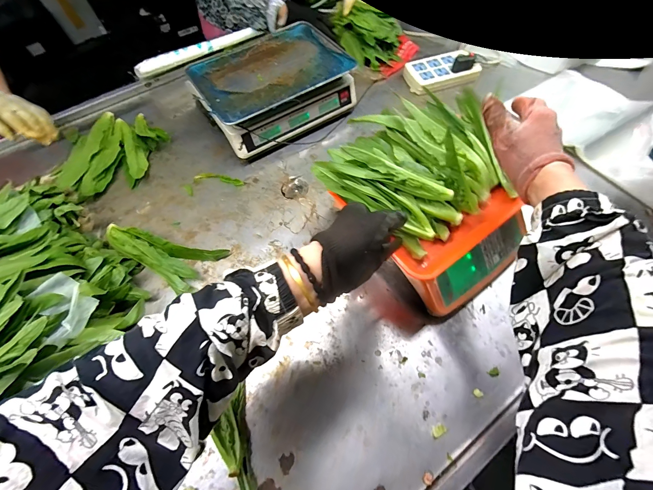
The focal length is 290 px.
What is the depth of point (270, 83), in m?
0.648
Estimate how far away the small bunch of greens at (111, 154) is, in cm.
67.4
